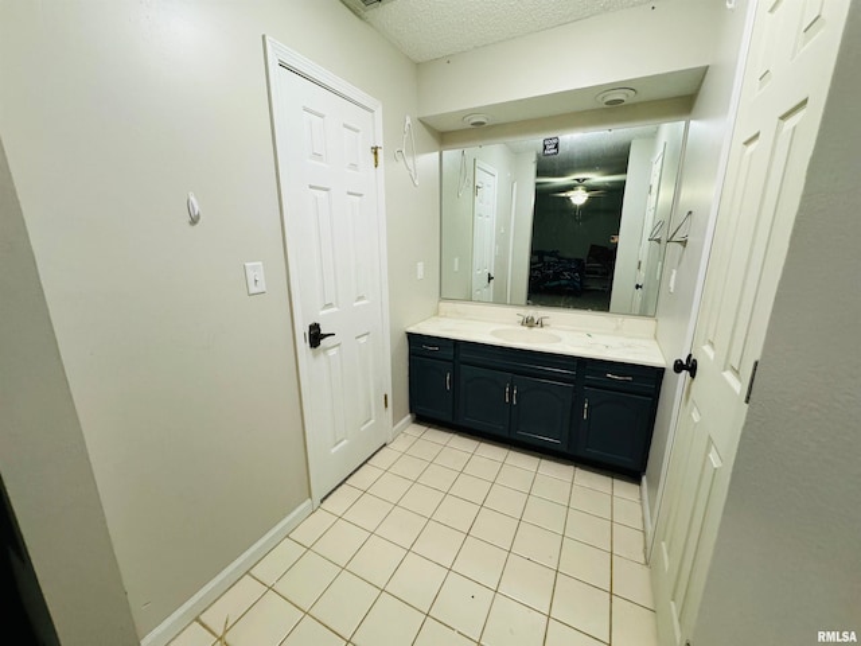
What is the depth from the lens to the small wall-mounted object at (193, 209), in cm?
111.7
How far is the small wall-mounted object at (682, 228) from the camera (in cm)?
158.3
